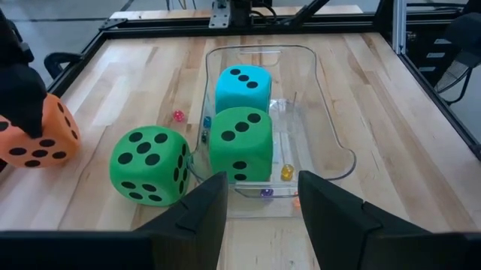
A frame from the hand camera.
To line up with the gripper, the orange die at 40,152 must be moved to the right in this image.
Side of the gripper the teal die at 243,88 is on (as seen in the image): left
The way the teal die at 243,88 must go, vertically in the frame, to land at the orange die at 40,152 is down.
